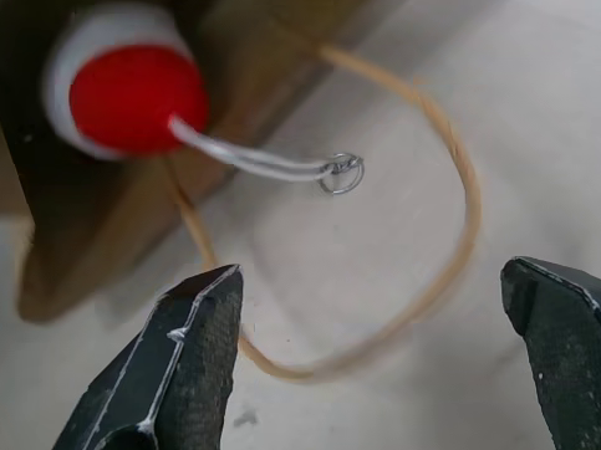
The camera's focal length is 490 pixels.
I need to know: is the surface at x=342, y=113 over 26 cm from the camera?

no

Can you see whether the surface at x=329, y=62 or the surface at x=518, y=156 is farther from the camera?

surface at x=329, y=62

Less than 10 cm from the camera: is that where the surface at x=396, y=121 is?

no

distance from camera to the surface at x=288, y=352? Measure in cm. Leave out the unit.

15.4

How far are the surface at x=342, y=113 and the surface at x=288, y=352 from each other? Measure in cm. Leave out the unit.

8.9

